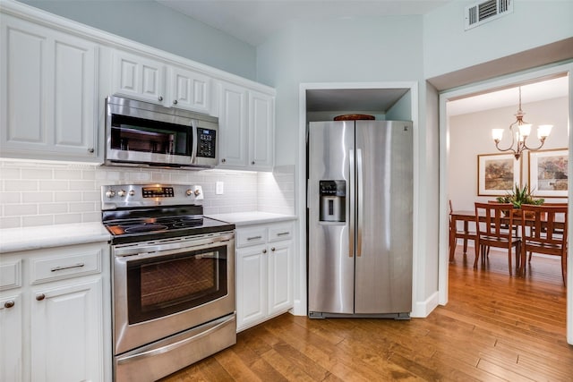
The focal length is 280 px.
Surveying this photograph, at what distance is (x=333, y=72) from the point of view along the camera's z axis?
2.64m

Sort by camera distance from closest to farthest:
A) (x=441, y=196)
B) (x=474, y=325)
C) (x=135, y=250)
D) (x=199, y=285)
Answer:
(x=135, y=250)
(x=199, y=285)
(x=474, y=325)
(x=441, y=196)

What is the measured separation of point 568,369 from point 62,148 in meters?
3.56

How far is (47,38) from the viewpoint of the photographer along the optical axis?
1.61 metres

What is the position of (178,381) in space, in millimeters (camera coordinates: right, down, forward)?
(-676, 1195, 1724)

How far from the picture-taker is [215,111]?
2344 millimetres

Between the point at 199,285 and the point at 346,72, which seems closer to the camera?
the point at 199,285

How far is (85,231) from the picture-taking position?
5.38 feet

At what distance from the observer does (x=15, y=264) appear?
132cm

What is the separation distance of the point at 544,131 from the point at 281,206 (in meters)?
4.11

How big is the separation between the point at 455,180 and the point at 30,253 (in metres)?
6.71

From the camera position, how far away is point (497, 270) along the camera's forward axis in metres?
3.97

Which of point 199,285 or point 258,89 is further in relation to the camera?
point 258,89

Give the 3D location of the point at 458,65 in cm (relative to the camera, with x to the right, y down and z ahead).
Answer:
(147, -107, 235)

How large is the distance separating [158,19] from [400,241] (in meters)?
2.93

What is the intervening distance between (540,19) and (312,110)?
208 centimetres

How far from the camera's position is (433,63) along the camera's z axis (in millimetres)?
2500

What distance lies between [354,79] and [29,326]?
9.48 feet

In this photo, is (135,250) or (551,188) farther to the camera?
(551,188)

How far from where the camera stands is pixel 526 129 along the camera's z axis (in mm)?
4078

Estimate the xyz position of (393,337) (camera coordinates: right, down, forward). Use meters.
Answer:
(0.87, 1.19, 2.23)

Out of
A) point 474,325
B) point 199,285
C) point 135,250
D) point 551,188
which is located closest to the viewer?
point 135,250

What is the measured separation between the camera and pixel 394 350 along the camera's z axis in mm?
2047
